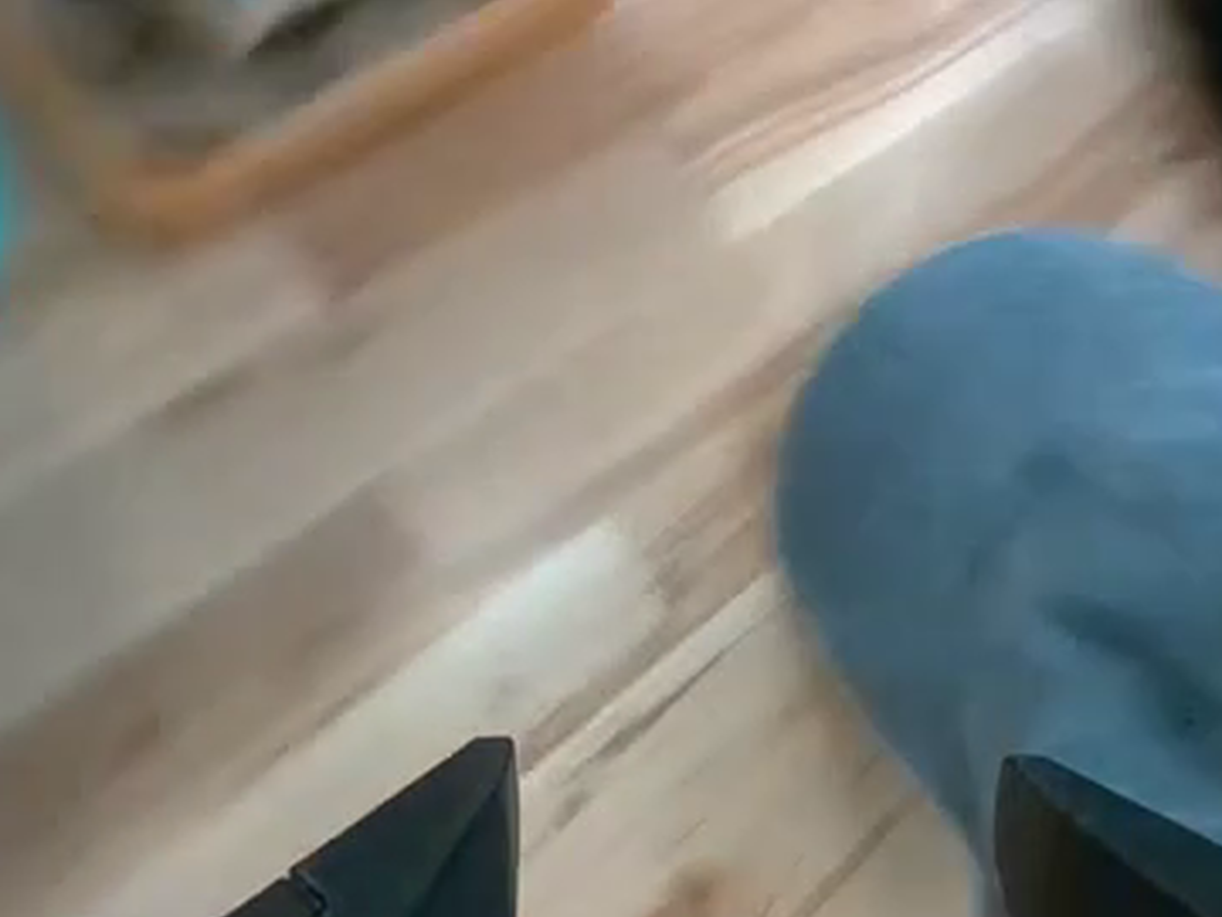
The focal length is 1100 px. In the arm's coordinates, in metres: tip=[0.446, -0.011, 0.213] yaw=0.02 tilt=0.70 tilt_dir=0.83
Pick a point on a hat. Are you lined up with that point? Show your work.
Hat: pixel (1172, 558)
Going straight down, the gripper lands at: (354, 785)
Error right in the picture ≈ 0.145 m
Error up in the picture ≈ 0.049 m
Picture right, in the arm's axes = (cos(yaw), sin(yaw)) = (cos(0.02), sin(0.02)) = (1.000, 0.020)
Picture up, in the arm's axes = (-sin(yaw), cos(yaw)) = (-0.020, 1.000)
Move = error right × picture right + error up × picture up = 0.145 × (1.000, 0.020) + 0.049 × (-0.020, 1.000) = (0.144, 0.052) m
Target = tip + move = (0.446, -0.011) + (0.144, 0.052) = (0.590, 0.041) m
Distance to move = √(0.144² + 0.052²) = 0.153 m
Lined up (within 0.02 m)? 0.153 ≥ 0.02, so no
